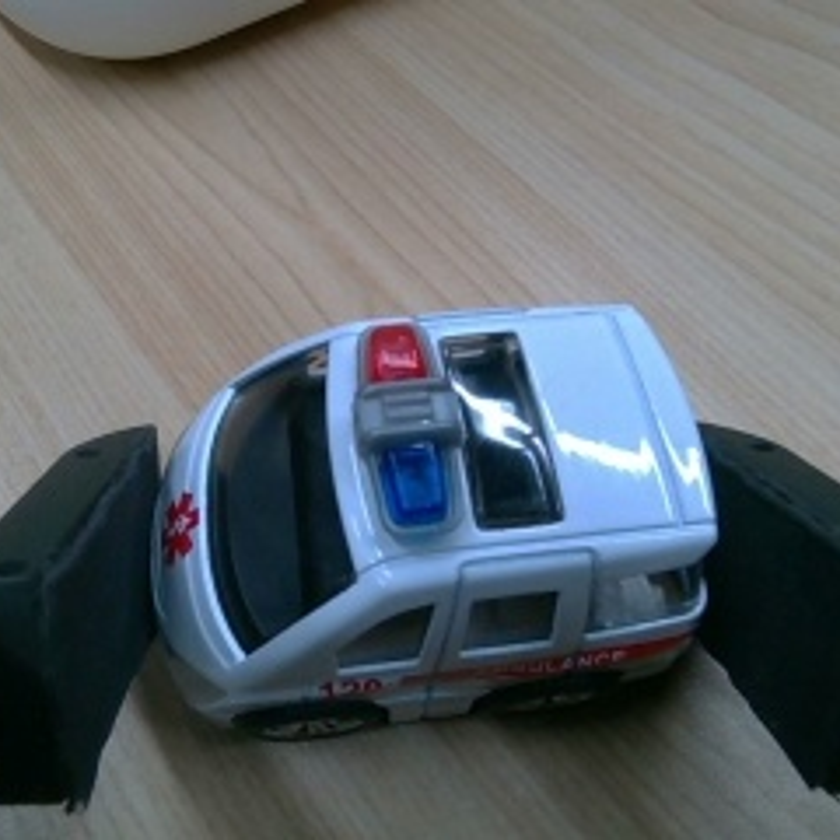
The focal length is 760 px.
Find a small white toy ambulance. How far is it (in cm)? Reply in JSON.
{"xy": [439, 502], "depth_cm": 6.5}
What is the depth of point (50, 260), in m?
0.131
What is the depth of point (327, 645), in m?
0.068
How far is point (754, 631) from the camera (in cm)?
7.3
